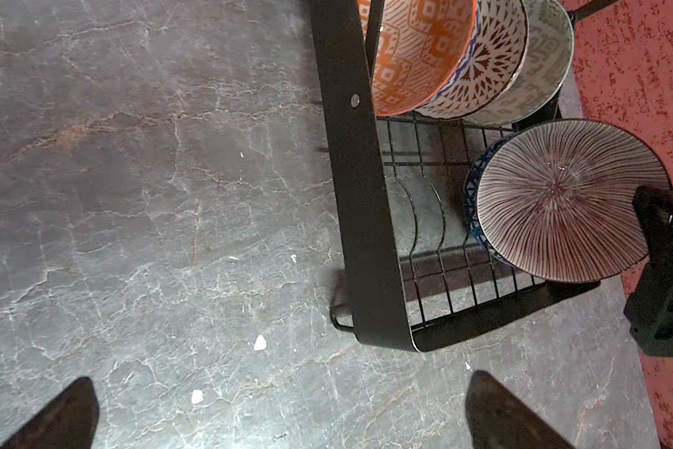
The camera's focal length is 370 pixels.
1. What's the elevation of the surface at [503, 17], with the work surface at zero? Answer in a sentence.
Its height is 10.5 centimeters.
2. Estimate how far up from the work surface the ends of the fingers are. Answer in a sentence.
The tips are 14.6 centimeters up.
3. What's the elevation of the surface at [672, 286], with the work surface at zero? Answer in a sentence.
It's 17.0 centimeters up.
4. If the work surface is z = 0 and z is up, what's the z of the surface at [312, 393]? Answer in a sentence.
It's 0.0 centimeters up.
